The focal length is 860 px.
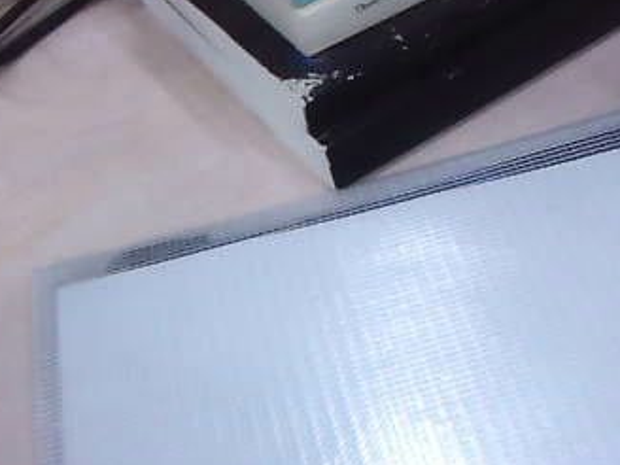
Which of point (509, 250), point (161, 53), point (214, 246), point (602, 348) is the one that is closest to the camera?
point (602, 348)

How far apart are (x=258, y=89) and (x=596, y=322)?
0.634ft

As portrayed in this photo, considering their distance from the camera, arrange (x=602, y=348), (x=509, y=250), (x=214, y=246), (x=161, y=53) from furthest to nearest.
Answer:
(x=161, y=53) → (x=214, y=246) → (x=509, y=250) → (x=602, y=348)

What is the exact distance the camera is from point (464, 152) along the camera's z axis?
401 millimetres

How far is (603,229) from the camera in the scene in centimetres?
35.5

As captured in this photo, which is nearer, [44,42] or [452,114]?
[452,114]

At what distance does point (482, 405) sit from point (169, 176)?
196mm

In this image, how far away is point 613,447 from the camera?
29.0 cm

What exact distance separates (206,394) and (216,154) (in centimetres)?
13.8

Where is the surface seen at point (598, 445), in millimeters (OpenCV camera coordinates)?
(101, 74, 292)

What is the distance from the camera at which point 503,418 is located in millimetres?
305

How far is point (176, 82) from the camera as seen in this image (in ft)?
1.553

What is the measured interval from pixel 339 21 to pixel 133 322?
160mm

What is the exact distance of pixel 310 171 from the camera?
0.409 metres

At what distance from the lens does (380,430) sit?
312 mm

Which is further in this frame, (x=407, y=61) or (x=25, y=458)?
(x=407, y=61)

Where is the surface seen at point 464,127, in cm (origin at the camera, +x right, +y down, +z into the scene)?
(7.5, -5.1, 41.2)

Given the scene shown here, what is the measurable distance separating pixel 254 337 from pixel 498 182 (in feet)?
0.427

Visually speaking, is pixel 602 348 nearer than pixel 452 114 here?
Yes

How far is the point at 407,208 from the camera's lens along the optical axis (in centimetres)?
38.2

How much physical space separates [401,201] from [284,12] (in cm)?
9.9

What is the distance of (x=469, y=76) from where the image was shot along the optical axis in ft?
1.333

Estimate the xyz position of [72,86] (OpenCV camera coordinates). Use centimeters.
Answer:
(-12.9, -8.0, 48.6)
